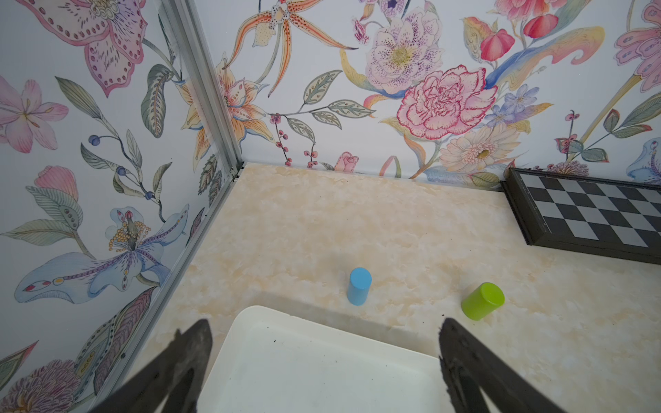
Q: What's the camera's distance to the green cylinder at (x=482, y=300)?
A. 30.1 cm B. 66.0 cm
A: A
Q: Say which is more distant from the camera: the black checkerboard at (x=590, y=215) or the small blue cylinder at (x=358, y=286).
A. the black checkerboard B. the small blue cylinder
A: A
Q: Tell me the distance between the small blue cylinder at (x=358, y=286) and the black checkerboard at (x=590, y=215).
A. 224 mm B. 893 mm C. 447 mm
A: C
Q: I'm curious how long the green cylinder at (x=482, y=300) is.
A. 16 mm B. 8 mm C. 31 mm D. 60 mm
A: D
